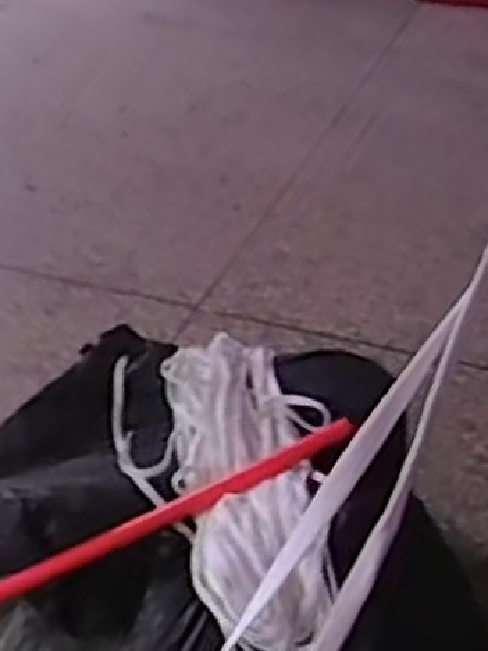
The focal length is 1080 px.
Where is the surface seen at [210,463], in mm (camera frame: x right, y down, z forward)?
(-34, 143, 1109)

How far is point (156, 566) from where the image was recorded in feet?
3.389

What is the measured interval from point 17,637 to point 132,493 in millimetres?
225

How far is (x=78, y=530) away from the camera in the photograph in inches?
42.67

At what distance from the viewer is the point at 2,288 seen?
5.706 feet

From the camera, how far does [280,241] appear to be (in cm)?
182.5

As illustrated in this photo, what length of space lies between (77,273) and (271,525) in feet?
2.983

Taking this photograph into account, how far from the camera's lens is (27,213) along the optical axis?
6.419 feet

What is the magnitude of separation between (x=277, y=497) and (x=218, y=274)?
2.608 feet

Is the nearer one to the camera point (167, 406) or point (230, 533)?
point (230, 533)

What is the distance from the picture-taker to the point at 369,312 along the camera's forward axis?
5.383 ft

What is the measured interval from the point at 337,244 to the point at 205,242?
8.64 inches

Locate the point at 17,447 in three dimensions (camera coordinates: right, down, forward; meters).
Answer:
(-0.254, 0.136, 1.198)

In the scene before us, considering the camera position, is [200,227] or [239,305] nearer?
[239,305]

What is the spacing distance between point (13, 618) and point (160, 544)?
249 millimetres

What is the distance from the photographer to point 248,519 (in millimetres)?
978

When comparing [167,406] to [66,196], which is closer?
[167,406]

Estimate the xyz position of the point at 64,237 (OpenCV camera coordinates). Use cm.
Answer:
(-31.2, -15.3, 188.6)

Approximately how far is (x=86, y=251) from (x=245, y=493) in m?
0.918

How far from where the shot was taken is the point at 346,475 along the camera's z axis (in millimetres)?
338

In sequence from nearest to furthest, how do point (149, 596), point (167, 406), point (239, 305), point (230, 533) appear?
point (230, 533) → point (149, 596) → point (167, 406) → point (239, 305)

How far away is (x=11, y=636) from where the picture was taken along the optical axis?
1.155 metres

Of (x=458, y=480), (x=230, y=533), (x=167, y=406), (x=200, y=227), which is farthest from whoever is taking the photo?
(x=200, y=227)
